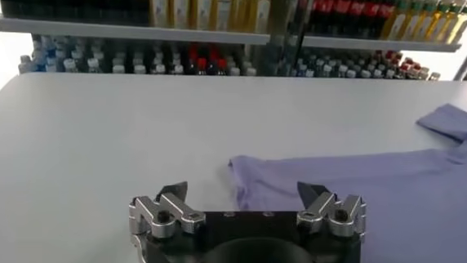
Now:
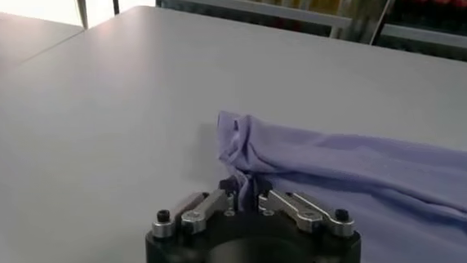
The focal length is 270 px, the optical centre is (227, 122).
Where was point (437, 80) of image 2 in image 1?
[407, 113]
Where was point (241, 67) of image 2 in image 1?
[223, 164]
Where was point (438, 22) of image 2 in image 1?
[342, 29]
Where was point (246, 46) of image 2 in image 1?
[208, 118]
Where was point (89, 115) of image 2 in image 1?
out of view
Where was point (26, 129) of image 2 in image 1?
out of view
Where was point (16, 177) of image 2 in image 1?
out of view
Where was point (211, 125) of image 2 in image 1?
out of view
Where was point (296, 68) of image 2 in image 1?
[285, 141]
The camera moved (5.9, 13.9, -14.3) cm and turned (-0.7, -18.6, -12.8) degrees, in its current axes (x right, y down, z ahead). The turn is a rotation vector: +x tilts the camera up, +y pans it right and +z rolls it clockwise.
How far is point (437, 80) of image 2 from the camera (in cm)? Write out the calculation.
Match in image 1: (407, 113)
Lens distortion: small
Without the rotation = (407, 113) rotated by (0.7, 18.6, 12.8) degrees = (572, 173)
Shift in x = 572 − 437 = 135 px
Pixels from centre = 572 − 227 = 345 px
Depth = (focal length × move right − pixels from centre × move ahead) ÷ shift = (270 × 5.9 − 345 × (-14.3)) ÷ 135 = (1593 − (-4933.5)) ÷ 135 = 6526.5 ÷ 135 = 48.3 cm
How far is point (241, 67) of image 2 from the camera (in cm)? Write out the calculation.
Match in image 1: (223, 164)
Lens distortion: small
Without the rotation = (223, 164) rotated by (0.7, 18.6, 12.8) degrees = (303, 170)
Shift in y = 170 − 67 = 103 px
Pixels from centre = 170 − 122 = 48 px
Depth = (focal length × move down − pixels from centre × move ahead) ÷ shift = (270 × 13.9 − 48 × (-14.3)) ÷ 103 = (3753 − (-686.4)) ÷ 103 = 4439.4 ÷ 103 = 43.1 cm
